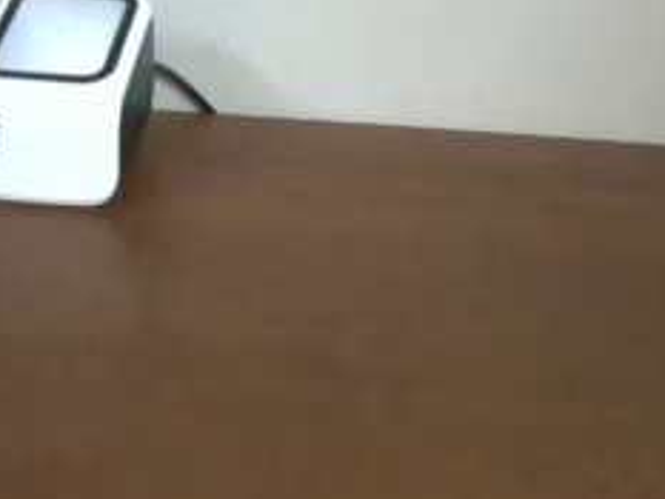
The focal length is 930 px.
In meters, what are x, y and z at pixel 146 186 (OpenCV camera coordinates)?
(-0.107, -0.036, 0.535)

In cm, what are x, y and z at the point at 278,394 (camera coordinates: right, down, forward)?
(-2.2, 5.9, 38.0)

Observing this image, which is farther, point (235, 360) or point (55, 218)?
point (55, 218)

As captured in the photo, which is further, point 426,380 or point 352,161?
point 352,161

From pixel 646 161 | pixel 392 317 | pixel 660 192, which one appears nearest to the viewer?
pixel 392 317

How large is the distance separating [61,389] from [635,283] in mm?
283

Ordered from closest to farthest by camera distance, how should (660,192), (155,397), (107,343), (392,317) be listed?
(155,397) → (107,343) → (392,317) → (660,192)

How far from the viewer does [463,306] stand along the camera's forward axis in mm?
444

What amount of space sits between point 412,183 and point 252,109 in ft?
0.458

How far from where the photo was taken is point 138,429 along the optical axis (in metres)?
0.358

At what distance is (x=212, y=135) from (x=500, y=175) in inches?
7.32

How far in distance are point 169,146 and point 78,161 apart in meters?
0.099

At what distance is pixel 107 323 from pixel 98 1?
219mm

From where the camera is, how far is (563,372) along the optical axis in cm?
40.3

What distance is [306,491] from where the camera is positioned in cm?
33.4

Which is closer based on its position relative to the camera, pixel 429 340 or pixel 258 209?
pixel 429 340

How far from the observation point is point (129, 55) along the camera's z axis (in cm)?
51.0

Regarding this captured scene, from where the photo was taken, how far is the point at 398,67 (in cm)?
61.3

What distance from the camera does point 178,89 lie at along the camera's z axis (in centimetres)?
62.7

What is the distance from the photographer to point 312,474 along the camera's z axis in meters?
0.342

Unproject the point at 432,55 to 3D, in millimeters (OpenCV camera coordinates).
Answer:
(66, -128, 608)

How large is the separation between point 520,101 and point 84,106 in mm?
292

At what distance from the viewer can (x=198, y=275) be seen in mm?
455
